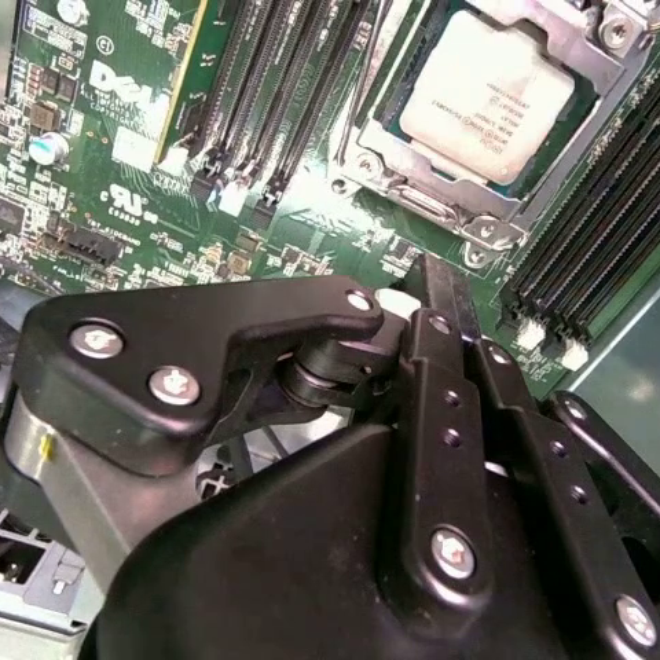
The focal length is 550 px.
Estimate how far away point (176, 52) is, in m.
0.17
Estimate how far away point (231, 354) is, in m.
0.09
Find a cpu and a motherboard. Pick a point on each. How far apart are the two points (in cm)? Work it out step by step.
Cpu: at (490, 98), depth ≈ 16.6 cm
Motherboard: at (120, 151), depth ≈ 18.5 cm
Difference across the image ≈ 12.3 cm
Depth difference = 18.5 - 16.6 = 1.9 cm
Total distance = √(difference across the image² + depth difference²) = √(12.3² + 1.9²) = 12.4 cm
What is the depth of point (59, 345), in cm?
7.0
